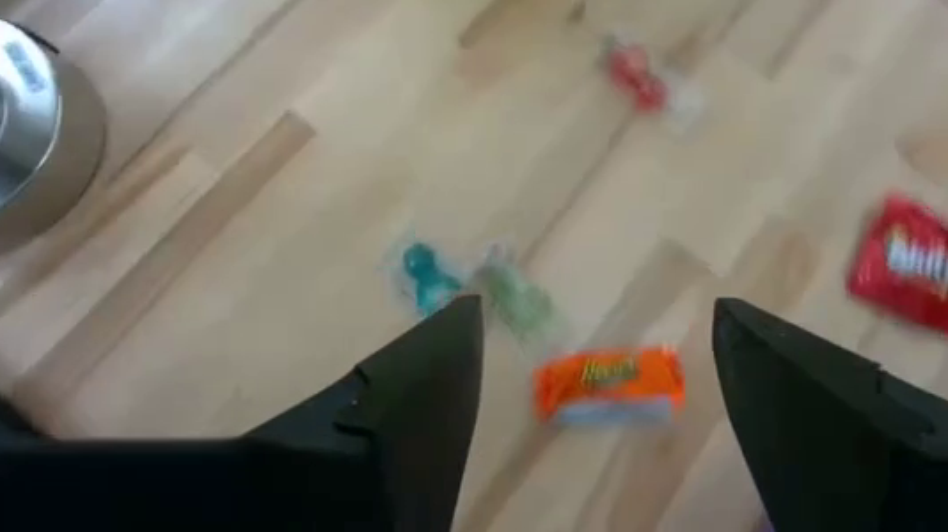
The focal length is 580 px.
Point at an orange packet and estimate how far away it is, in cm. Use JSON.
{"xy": [604, 385], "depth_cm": 30.2}
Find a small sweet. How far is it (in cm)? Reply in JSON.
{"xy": [924, 268], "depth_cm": 33.5}
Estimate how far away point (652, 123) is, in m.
0.356
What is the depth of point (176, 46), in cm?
33.9
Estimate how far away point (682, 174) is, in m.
0.350
